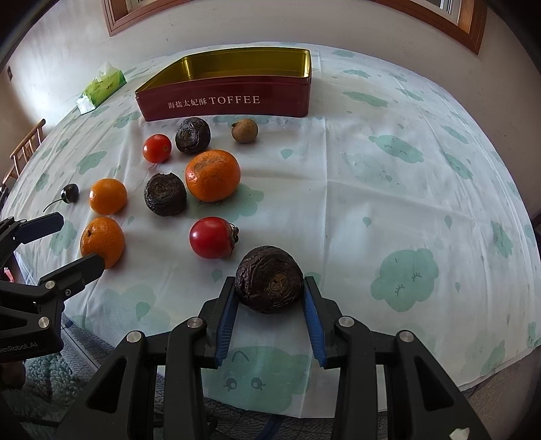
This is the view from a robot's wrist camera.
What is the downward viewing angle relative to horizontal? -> 59 deg
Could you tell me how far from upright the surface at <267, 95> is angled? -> 2 deg
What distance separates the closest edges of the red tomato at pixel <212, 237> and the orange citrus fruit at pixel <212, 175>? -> 0.021 m
